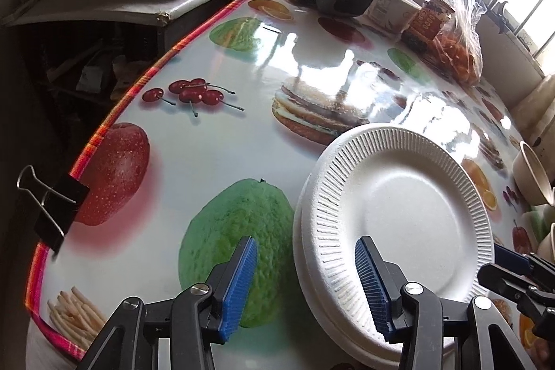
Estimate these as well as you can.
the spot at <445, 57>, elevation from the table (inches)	1
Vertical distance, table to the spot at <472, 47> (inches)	3
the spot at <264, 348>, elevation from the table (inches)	0
